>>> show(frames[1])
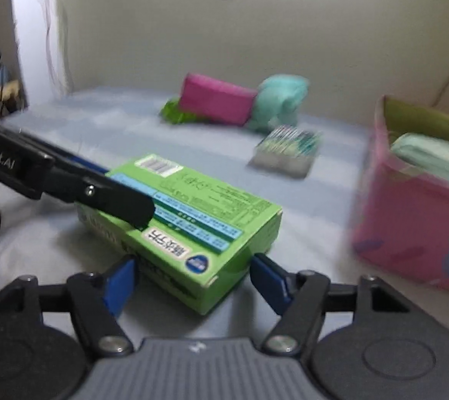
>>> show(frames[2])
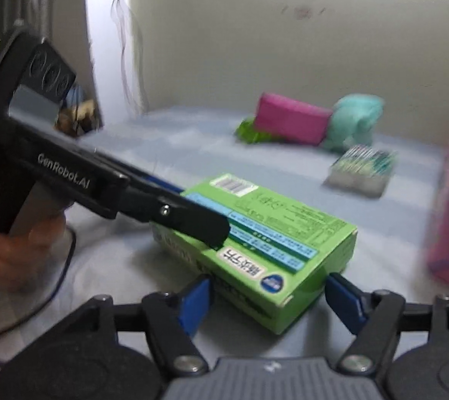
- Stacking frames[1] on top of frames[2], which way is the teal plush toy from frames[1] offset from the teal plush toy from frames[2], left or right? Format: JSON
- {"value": "left"}
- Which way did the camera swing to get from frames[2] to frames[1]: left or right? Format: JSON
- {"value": "right"}
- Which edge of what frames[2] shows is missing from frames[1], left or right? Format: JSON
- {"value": "left"}
